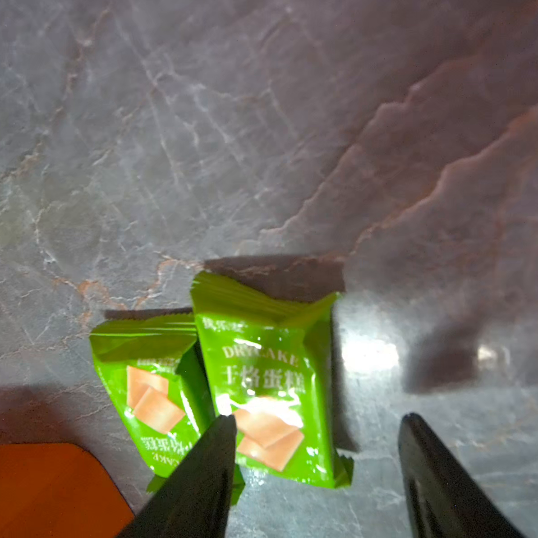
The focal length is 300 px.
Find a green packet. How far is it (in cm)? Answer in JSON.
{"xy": [266, 339], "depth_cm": 9.4}
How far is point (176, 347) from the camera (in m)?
0.115
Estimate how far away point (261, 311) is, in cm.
9.6
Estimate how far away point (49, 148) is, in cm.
11.3
